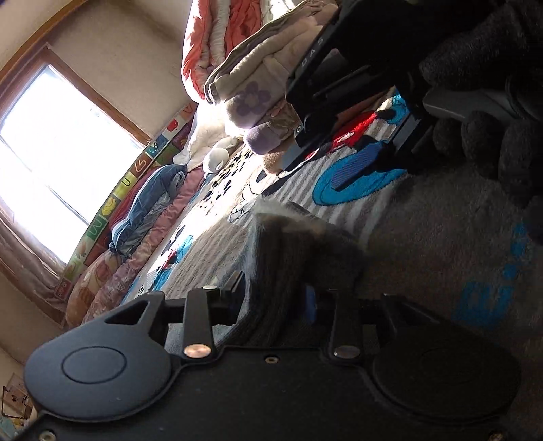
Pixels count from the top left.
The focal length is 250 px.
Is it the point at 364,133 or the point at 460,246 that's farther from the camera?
point at 364,133
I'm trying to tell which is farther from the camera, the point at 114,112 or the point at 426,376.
point at 114,112
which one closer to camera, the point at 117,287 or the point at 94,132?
point at 117,287
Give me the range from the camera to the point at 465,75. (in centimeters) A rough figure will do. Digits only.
7
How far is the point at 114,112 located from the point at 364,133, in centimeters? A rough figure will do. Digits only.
179
